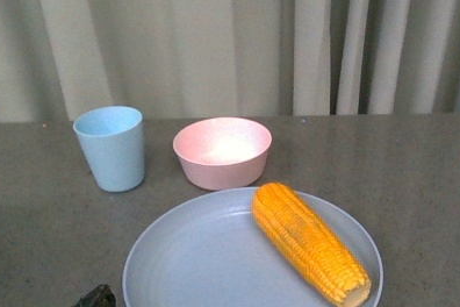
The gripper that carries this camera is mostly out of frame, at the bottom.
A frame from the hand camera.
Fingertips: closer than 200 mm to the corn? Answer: no
